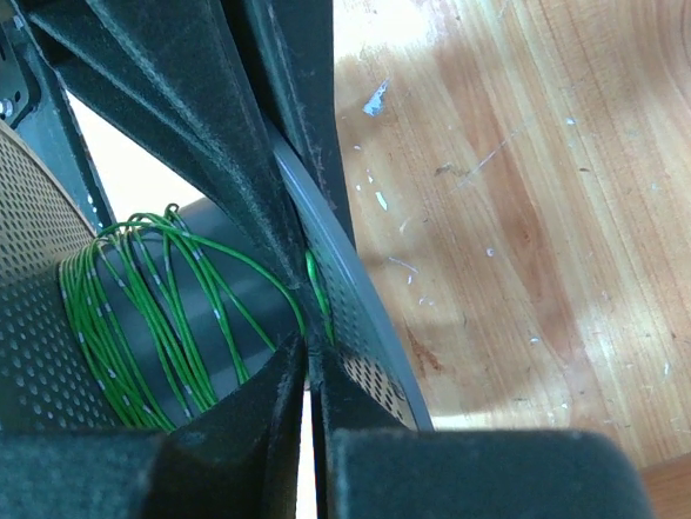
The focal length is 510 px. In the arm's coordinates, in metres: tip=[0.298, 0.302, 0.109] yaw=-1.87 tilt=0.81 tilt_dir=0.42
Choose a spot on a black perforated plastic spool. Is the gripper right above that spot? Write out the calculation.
Black perforated plastic spool: pixel (5, 226)
Where the gripper would land: (440, 274)
Gap right in the picture ≈ -0.056 m
Gap up in the picture ≈ 0.038 m
Picture right, in the arm's axes = (cos(yaw), sin(yaw)) = (cos(-1.87), sin(-1.87)) = (-0.295, -0.956)
Picture up, in the arm's axes = (-sin(yaw), cos(yaw)) = (0.956, -0.295)
Move = gap right × picture right + gap up × picture up = -0.056 × (-0.295, -0.956) + 0.038 × (0.956, -0.295) = (0.053, 0.042) m
New position = tip + move = (0.298, 0.302) + (0.053, 0.042) = (0.351, 0.344) m
Length of the move = √(0.053² + 0.042²) = 0.068 m
Lined up (within 0.02 m)? 0.068 ≥ 0.02, so no
